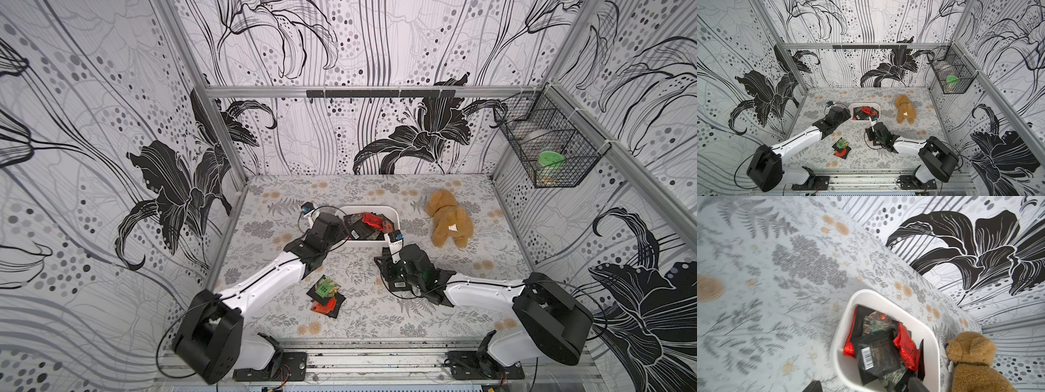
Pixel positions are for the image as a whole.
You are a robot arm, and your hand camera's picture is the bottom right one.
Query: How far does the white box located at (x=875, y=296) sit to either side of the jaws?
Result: 0.027 m right, roughly.
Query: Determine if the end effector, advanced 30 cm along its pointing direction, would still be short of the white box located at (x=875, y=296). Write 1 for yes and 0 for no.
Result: 0
